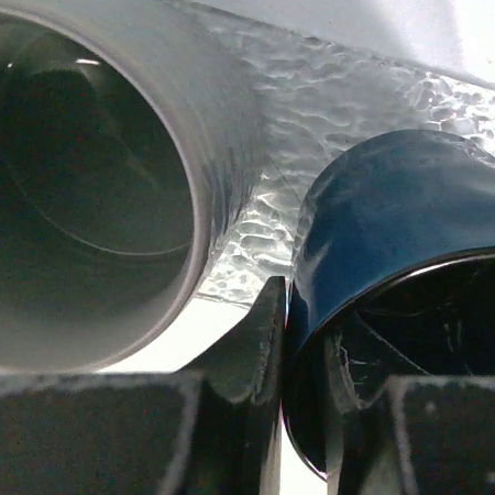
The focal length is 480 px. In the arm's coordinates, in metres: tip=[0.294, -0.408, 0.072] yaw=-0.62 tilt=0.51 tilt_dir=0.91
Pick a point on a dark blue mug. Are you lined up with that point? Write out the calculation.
Dark blue mug: at (438, 290)
Going straight down, the gripper lands at: (307, 232)
Gap right in the picture ≈ 0.049 m
Gap up in the picture ≈ -0.014 m
Picture right, in the arm's axes = (cos(yaw), sin(yaw)) = (cos(-0.62), sin(-0.62)) = (0.814, -0.581)
Picture up, in the arm's axes = (-sin(yaw), cos(yaw)) = (0.581, 0.814)
Move = gap right × picture right + gap up × picture up = 0.049 × (0.814, -0.581) + (-0.014) × (0.581, 0.814) = (0.032, -0.040) m
Goal = tip + move = (0.294, -0.408) + (0.032, -0.040) = (0.326, -0.448) m
Length of the move = √(0.032² + (-0.040)²) = 0.051 m
Lined up (within 0.02 m)? 0.051 ≥ 0.02, so no
